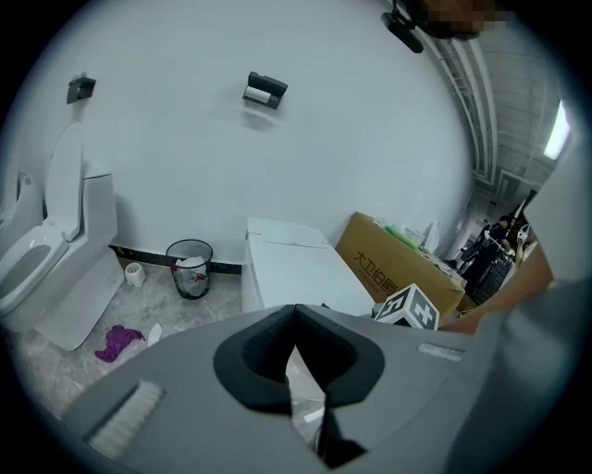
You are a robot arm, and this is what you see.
Verify: point (339, 144) has smaller depth from the camera than point (414, 278). Answer yes or no.
No.
which one closer to camera, point (264, 230) or point (320, 143)?
Point (264, 230).
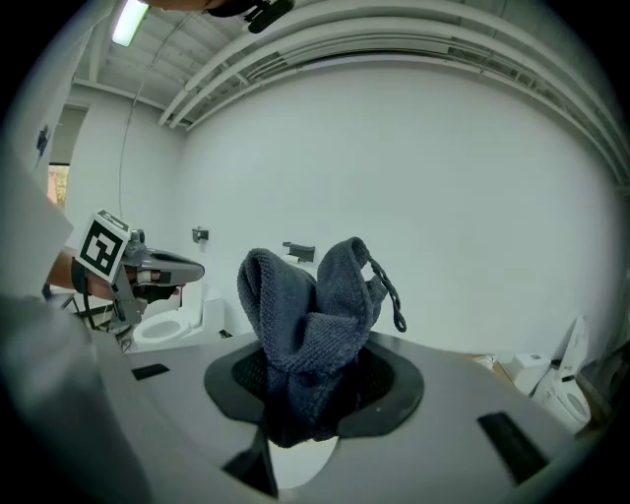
Verify: point (452, 283) has smaller depth from the camera than point (199, 231). Answer yes or no.
Yes.
which one closer to camera, point (210, 308) or point (214, 256)?
Point (210, 308).
